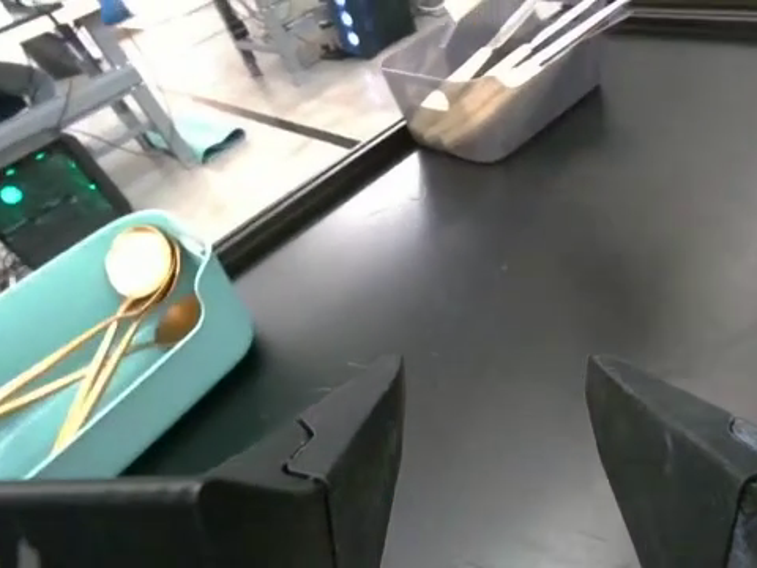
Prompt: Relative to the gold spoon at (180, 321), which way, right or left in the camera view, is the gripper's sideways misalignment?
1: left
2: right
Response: 2

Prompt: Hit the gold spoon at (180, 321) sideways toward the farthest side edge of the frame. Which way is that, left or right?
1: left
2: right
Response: 2

